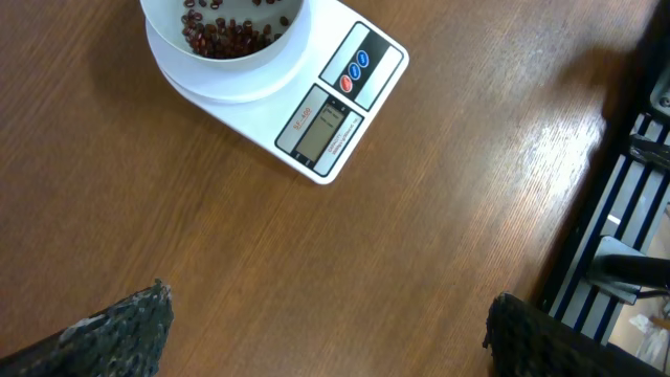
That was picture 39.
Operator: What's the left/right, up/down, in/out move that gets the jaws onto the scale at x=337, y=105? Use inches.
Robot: 0.1 inches to the right, 0.2 inches up, 9.5 inches forward.
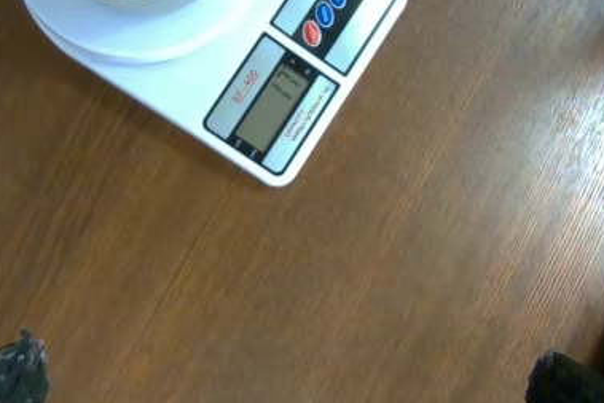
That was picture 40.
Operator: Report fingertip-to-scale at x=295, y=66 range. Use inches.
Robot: About 9.5 inches.
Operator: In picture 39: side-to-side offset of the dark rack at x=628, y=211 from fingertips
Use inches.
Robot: 11.0 inches to the right.
